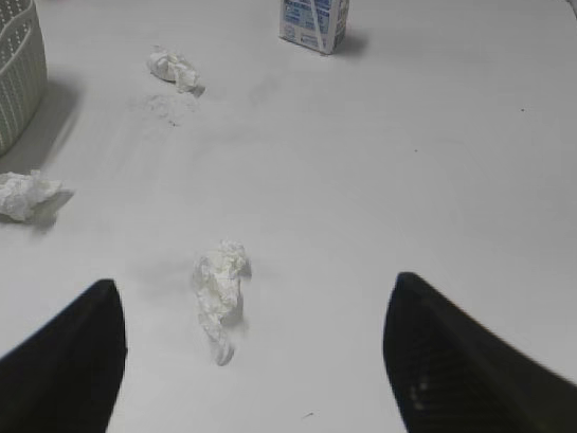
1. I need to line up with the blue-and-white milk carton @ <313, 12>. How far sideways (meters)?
Right: 0.063 meters
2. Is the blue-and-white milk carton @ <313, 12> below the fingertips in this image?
No
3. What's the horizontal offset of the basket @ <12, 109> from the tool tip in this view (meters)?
Left: 0.187 meters
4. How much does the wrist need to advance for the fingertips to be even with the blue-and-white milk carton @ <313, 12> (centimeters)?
Around 44.0 centimeters
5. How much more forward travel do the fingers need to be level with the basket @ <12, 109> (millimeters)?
Around 313 millimeters
